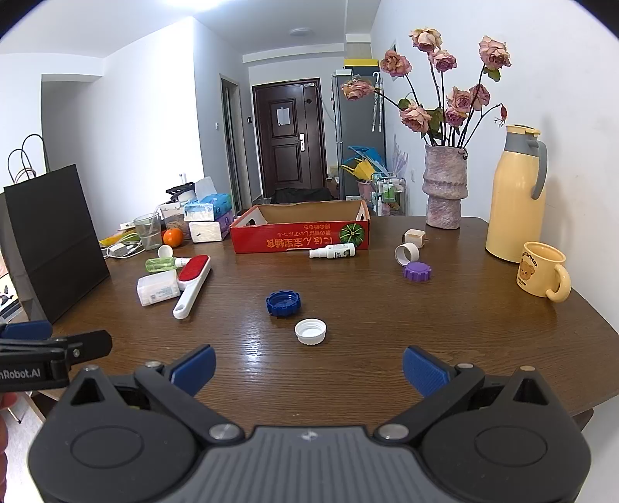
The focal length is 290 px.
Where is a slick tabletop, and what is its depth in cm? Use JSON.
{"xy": [387, 348], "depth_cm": 35.9}
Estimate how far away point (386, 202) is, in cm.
224.6
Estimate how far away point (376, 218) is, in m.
0.889
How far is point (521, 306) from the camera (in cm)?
40.1
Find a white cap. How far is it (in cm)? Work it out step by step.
Location: (310, 331)
Opposite edges: (294, 332), (326, 332)
Size in pixels = 326 − 294 = 32 px
Actual size ≈ 4.5 cm
Distance = focal length × actual size ÷ size in pixels = 290 × 4.5 ÷ 32 = 40.8 cm
